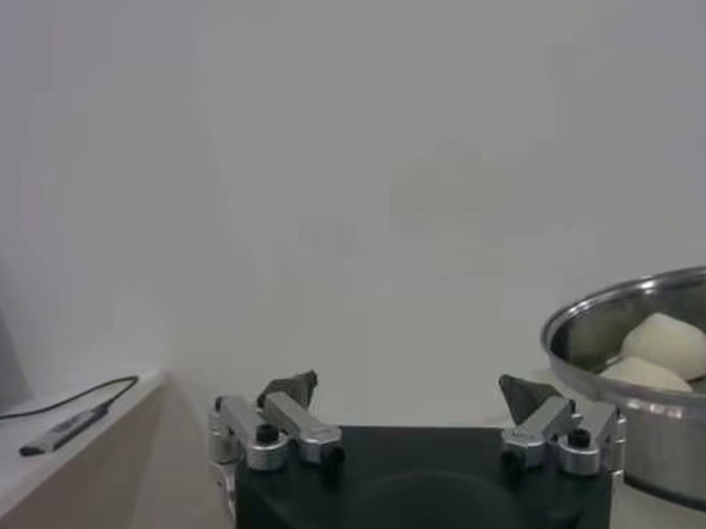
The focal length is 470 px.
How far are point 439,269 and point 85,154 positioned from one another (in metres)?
0.524

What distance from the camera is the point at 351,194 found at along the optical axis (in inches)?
26.40

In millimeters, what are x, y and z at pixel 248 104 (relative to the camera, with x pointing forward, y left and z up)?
(662, 142, 220)

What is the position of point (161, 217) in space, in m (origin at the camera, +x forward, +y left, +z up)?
(0.694, 0.270, 0.066)

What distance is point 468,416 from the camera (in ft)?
2.304

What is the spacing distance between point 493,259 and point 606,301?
223mm

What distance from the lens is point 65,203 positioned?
27.63 inches

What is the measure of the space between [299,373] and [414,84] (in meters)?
0.443

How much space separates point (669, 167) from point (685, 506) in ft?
1.709

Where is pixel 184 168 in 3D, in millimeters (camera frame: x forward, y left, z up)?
(683, 234, 134)

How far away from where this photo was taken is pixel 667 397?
0.254 metres

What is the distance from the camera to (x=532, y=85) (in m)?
0.625

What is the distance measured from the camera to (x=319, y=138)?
66.2 centimetres

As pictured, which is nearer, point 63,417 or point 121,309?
point 63,417

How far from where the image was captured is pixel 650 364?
1.141 feet

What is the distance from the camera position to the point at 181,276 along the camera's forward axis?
0.703 metres

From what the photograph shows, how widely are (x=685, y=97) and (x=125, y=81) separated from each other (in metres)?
0.766

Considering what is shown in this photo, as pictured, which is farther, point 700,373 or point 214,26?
point 214,26

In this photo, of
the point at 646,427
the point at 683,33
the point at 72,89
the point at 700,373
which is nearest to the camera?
the point at 646,427

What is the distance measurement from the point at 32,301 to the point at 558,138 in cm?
78.9

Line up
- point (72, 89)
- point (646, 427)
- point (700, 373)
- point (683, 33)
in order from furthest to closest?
point (72, 89), point (683, 33), point (700, 373), point (646, 427)

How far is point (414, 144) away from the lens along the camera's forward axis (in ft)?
2.143

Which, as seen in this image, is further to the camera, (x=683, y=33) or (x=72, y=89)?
(x=72, y=89)
